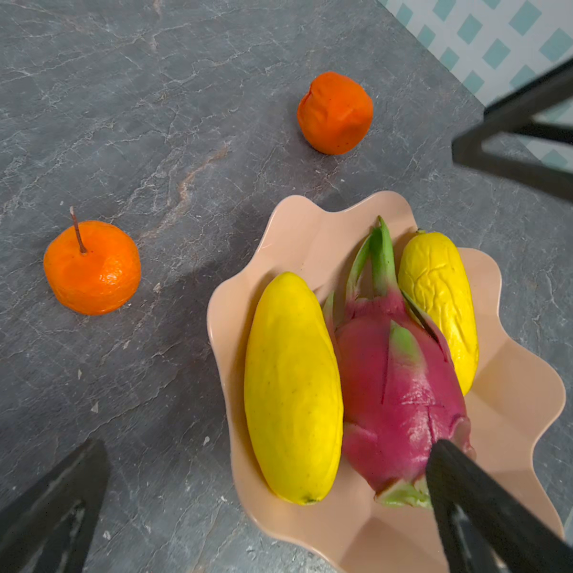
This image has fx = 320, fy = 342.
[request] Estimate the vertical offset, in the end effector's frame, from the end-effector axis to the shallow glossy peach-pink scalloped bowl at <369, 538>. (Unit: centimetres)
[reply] Move the gripper 12.6 cm down.
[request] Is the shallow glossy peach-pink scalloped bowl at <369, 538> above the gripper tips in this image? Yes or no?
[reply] No.
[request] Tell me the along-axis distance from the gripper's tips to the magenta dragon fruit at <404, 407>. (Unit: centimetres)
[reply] Still 6.2 cm.
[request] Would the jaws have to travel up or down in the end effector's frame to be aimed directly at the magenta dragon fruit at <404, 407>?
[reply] Move down.
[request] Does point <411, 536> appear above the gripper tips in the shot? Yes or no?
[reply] No.
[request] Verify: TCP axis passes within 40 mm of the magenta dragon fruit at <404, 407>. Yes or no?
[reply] No
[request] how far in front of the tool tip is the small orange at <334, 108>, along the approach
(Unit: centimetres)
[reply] Close to 29.0 cm.
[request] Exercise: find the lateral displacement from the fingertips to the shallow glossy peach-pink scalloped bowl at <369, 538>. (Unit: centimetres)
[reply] 6.4 cm to the right, roughly.
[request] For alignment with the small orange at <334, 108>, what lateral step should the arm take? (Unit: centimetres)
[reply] Best guess: 7.3 cm to the right.
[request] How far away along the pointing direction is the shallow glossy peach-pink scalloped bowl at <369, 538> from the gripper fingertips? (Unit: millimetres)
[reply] 43 mm forward.
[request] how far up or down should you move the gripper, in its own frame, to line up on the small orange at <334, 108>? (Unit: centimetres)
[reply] Go 8.5 cm up.
